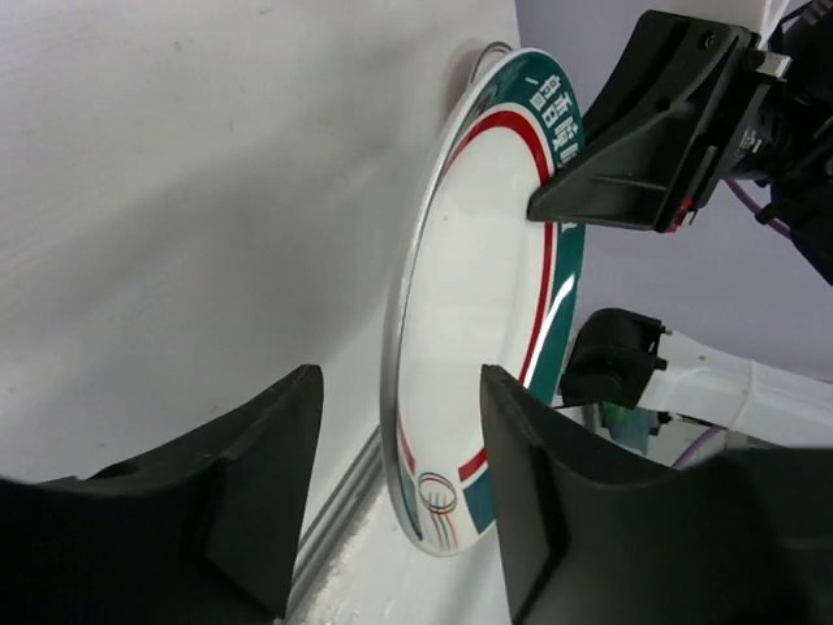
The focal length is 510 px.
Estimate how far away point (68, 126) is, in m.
0.182
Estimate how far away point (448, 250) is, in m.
0.206
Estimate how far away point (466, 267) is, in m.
0.222
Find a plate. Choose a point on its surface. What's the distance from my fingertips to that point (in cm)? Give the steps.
Where the fingertips would meet: at (400, 375), depth ≈ 14.9 cm
Plate: at (484, 287), depth ≈ 23.9 cm
Ahead = object depth − fingertip depth = 23.9 − 14.9 = 9.0 cm
Right of the fingertips ≈ 3.6 cm
Down from the fingertips ≈ -3.1 cm
Total distance = √(ahead² + right² + down²) = √(9.0² + 3.6² + (-3.1)²) = 10.2 cm
